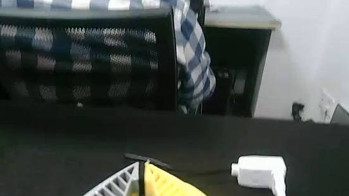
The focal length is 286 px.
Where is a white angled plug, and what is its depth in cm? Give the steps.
Position in the image: (259, 173)
Edge pixels: (238, 181), (284, 181)
Apparent size = 284 - 238 = 46 px
Real size: about 4.7 cm
Distance = focal length * real size / apparent size = 286 * 4.7 / 46 = 29.2 cm
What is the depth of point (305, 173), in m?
0.343
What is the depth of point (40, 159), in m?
0.351
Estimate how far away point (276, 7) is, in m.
1.427
